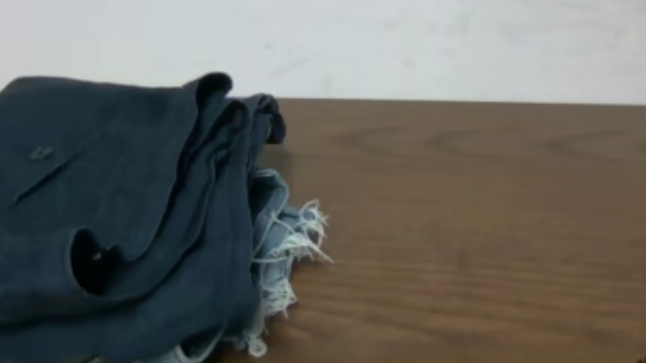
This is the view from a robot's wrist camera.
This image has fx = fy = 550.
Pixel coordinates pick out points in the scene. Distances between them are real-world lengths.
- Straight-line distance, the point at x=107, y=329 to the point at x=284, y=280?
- 0.111 m.
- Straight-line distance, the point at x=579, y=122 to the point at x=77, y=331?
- 0.485 m.
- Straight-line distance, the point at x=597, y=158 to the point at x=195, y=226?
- 0.369 m.
